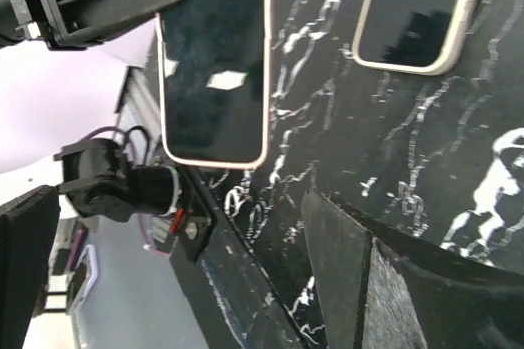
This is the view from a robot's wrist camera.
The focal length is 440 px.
Question: whats the distance gripper tips -> the phone located at x=214, y=29
1: 22.6 inches 2: 9.3 inches 3: 14.5 inches 4: 6.0 inches
Answer: 4

